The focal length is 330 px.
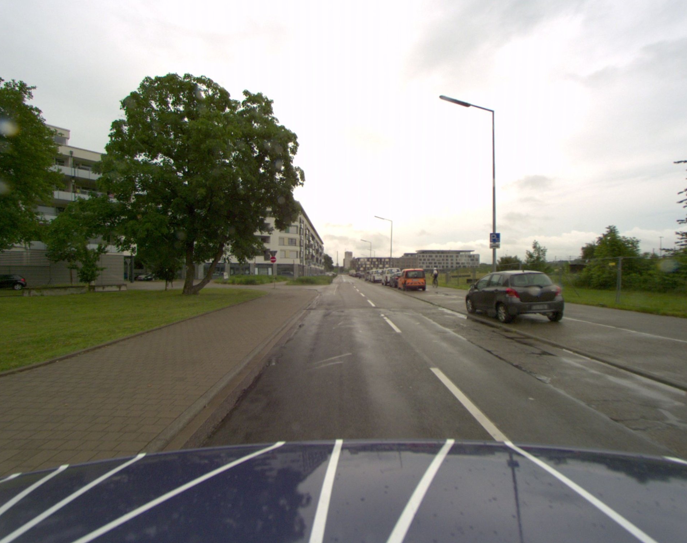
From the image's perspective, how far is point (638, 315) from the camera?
11.1 metres

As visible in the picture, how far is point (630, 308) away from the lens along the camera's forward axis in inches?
478

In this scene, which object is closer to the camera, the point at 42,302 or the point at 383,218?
the point at 42,302

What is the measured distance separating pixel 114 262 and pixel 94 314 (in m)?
32.8

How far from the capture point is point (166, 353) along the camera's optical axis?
6507 millimetres

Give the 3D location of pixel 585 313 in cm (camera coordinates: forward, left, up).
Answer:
(1180, -859, -149)

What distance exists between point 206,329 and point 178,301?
28.3ft

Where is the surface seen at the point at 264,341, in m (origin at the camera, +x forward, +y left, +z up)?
(7.86, 1.92, -1.68)

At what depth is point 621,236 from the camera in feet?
75.8

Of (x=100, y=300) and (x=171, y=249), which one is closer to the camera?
(x=100, y=300)

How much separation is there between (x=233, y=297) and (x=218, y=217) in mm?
4600

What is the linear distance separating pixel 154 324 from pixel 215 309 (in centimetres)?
383

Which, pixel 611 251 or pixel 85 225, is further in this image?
pixel 611 251

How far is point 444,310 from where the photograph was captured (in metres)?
14.2

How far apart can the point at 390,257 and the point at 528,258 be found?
1602 centimetres

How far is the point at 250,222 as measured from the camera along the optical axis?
60.6 feet

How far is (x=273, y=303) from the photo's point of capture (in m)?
16.4

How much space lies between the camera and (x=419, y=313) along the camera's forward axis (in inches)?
509

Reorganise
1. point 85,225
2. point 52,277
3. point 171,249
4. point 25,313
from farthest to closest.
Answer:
point 52,277 → point 171,249 → point 85,225 → point 25,313

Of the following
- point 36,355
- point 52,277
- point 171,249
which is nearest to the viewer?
point 36,355

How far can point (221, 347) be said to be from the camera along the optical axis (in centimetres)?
710

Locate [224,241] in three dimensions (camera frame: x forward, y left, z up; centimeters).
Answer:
(1916, 699, 172)

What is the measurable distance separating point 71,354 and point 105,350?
513 millimetres
